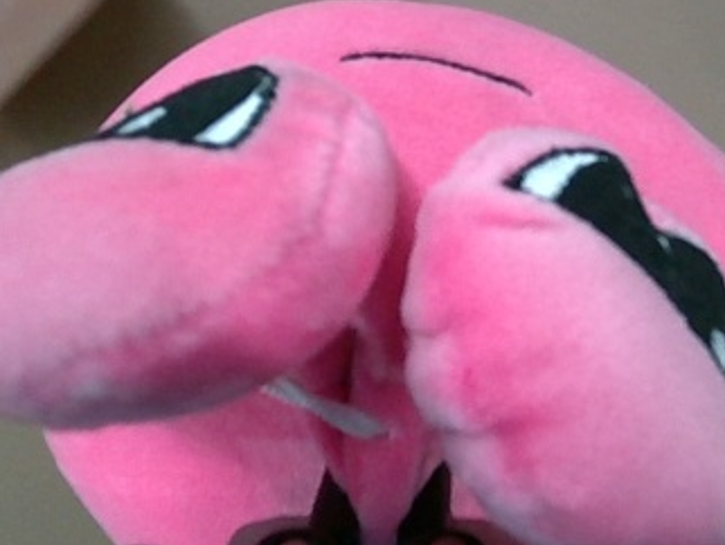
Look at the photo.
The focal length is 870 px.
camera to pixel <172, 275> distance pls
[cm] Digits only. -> 10.1
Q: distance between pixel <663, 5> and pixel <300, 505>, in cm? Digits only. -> 32.3
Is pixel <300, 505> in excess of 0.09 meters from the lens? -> Yes
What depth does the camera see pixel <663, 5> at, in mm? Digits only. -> 385
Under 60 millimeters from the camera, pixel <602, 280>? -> No
